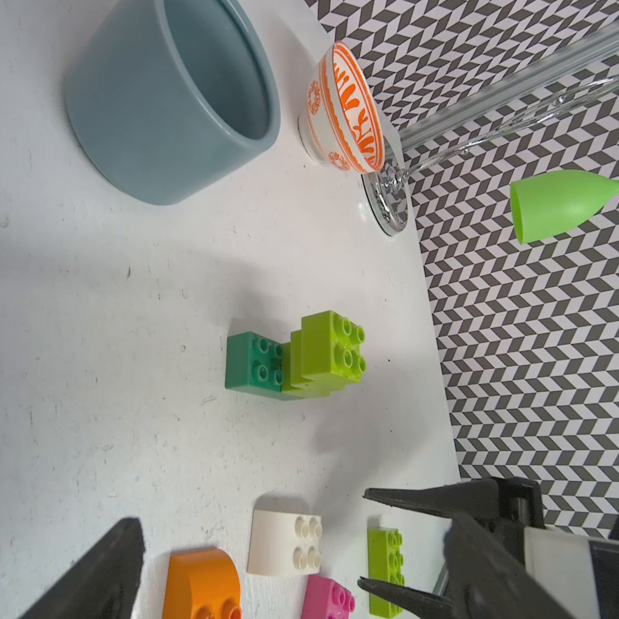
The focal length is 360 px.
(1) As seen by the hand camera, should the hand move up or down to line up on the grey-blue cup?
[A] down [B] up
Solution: [B] up
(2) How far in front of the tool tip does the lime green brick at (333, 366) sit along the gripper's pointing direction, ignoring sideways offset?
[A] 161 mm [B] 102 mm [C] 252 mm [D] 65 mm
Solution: [B] 102 mm
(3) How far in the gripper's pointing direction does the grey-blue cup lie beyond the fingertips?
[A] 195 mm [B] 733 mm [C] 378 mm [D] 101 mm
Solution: [D] 101 mm
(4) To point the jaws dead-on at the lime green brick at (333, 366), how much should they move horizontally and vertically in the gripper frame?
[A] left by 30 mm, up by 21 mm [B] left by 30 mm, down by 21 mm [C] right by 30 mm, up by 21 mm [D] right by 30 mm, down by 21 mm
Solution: [D] right by 30 mm, down by 21 mm
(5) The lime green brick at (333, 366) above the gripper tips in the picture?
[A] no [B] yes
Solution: [B] yes
